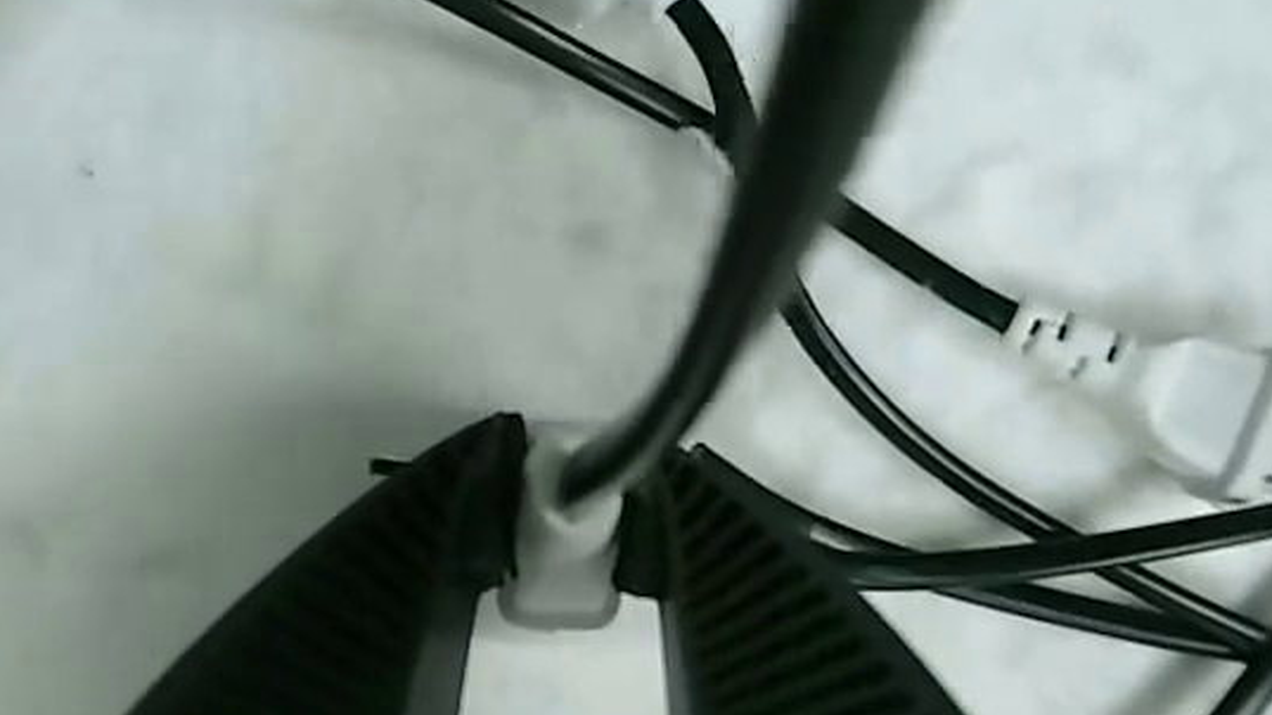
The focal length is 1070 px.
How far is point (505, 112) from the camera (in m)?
0.159
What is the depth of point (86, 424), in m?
0.152
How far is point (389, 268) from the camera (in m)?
0.156
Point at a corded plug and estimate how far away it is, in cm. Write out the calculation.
Location: (1225, 415)
Edges: (1166, 470), (1188, 340)
Size in the image = sqrt((1188 - 1166)^2 + (470 - 340)^2) = 132 px
Actual size: about 1.9 cm
Depth = focal length * actual size / size in the image = 1070 * 1.9 / 132 = 15.4 cm
